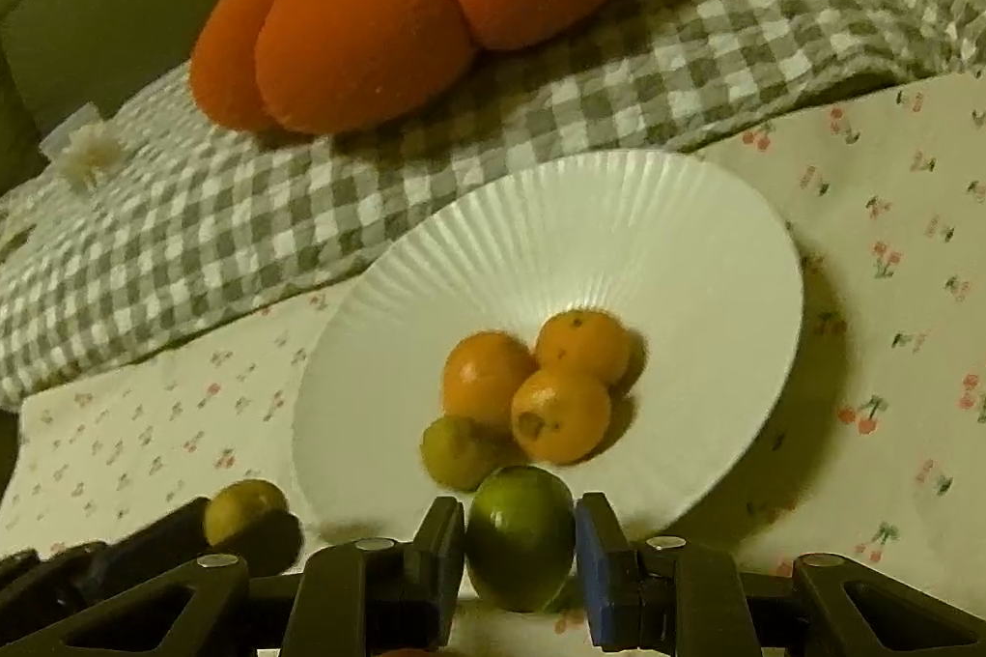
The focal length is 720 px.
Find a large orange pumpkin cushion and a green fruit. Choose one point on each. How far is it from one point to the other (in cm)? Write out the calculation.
Large orange pumpkin cushion: pixel (352, 26), depth ≈ 34.1 cm
Green fruit: pixel (519, 541), depth ≈ 12.8 cm
Gap across the image ≈ 21.7 cm
Depth gap = 34.1 − 12.8 = 21.3 cm
Total distance = √(gap across the image² + depth gap²) = √(21.7² + 21.3²) = 30.4 cm
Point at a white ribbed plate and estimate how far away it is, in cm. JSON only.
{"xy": [663, 241], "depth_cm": 29.2}
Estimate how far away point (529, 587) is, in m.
0.13
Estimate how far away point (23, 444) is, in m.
0.47
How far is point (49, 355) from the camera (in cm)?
48.4
